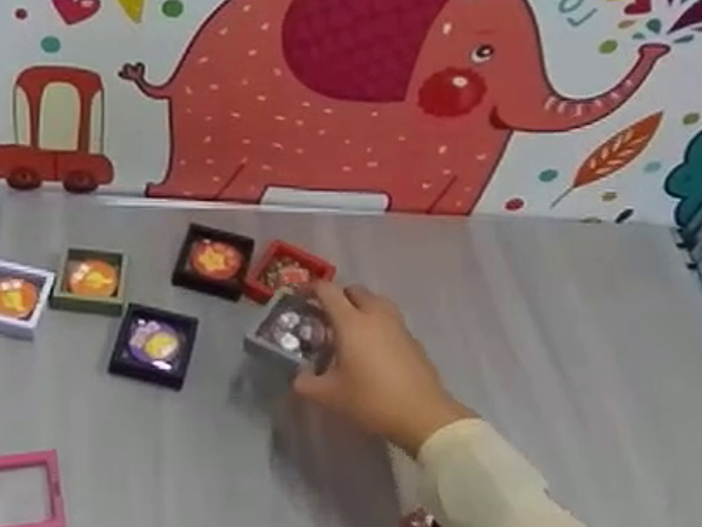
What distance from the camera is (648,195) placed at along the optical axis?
1.102m

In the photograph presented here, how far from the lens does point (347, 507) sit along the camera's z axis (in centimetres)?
79.2

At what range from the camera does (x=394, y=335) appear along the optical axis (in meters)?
0.723

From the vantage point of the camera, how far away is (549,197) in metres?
1.075

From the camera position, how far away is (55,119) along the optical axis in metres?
0.889

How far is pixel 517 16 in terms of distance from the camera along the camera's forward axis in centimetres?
88.7

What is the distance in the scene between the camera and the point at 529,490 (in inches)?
24.65

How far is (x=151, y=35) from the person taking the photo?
2.731 feet
